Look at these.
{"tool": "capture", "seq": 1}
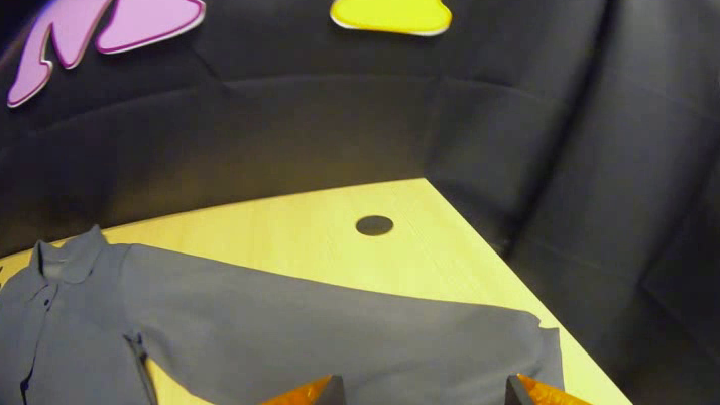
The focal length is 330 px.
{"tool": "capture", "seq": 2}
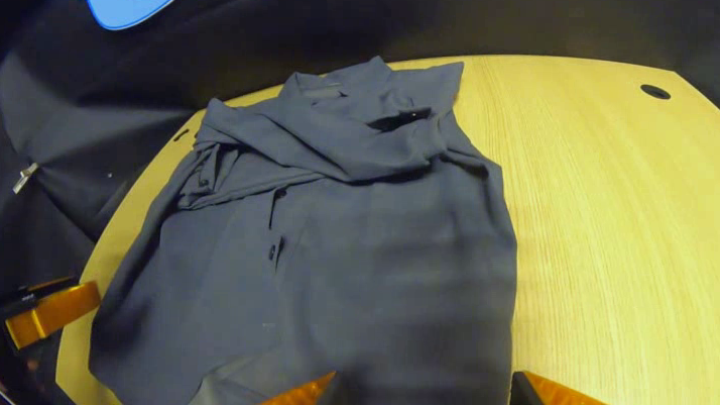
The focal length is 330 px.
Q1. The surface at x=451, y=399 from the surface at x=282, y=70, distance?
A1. 678 mm

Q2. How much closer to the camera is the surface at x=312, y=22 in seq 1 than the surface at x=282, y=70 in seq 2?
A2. 262 mm

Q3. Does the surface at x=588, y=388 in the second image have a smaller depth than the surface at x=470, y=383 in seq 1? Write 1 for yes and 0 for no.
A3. 1

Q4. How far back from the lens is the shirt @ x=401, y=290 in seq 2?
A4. 236 mm

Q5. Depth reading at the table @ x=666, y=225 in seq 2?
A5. 199 mm

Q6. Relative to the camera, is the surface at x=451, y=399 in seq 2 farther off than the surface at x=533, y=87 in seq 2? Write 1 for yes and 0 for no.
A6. 0

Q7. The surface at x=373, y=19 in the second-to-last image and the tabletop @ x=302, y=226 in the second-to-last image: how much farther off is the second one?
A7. 88 mm

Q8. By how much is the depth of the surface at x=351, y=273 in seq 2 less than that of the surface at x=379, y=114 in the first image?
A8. 221 mm

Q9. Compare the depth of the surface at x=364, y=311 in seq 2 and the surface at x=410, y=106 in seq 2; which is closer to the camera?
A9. The surface at x=364, y=311 in seq 2

